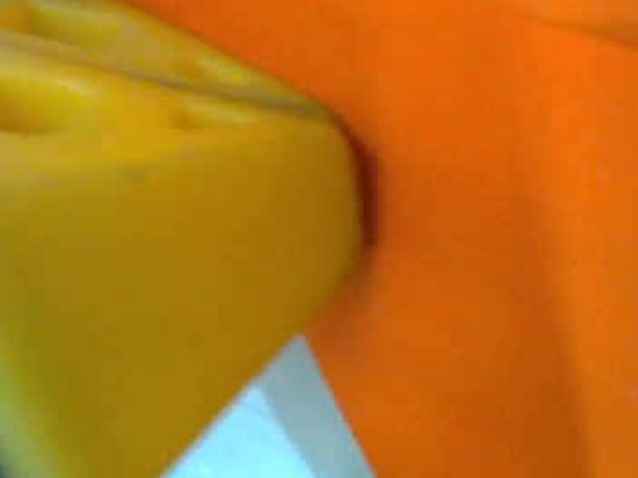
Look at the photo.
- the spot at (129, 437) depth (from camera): 2.2 inches
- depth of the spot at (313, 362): 3.3 inches
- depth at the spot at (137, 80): 2.5 inches
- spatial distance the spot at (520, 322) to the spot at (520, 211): 0.4 inches
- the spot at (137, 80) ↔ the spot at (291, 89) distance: 0.6 inches
